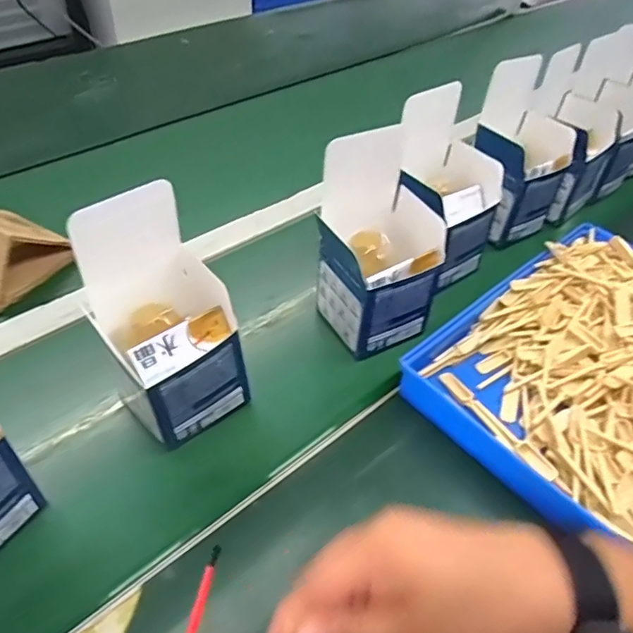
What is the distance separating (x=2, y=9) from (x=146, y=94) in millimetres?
1172

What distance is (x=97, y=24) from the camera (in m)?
1.932

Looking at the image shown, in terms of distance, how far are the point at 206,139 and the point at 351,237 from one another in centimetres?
45.3

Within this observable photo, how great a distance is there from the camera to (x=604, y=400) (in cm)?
44.9

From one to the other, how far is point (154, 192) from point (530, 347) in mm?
344

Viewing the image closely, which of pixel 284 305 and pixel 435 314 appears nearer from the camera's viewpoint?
pixel 284 305

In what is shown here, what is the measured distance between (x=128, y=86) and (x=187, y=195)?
1.011 ft

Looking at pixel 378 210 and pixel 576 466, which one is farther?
pixel 378 210

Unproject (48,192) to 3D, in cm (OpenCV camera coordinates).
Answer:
(-41.4, -19.1, 83.9)

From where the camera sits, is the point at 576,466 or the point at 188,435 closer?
the point at 576,466

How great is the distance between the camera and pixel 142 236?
40.3 cm

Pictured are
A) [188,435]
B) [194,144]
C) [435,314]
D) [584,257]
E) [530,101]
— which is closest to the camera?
[188,435]

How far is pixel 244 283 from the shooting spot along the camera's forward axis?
575mm

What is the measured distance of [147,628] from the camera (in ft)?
1.153

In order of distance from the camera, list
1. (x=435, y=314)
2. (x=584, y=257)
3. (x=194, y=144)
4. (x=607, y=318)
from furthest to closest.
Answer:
(x=194, y=144), (x=435, y=314), (x=584, y=257), (x=607, y=318)

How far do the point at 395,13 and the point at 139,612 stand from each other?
1291 millimetres

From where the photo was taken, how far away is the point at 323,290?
1.721ft

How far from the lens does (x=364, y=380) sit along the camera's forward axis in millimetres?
549

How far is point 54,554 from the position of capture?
0.428m

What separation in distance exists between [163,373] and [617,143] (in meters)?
0.599

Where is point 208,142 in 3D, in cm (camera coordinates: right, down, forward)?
(-16.8, -27.0, 84.4)

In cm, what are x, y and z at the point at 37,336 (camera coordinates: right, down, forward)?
(-27.1, 1.9, 52.7)

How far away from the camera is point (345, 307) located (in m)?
0.498
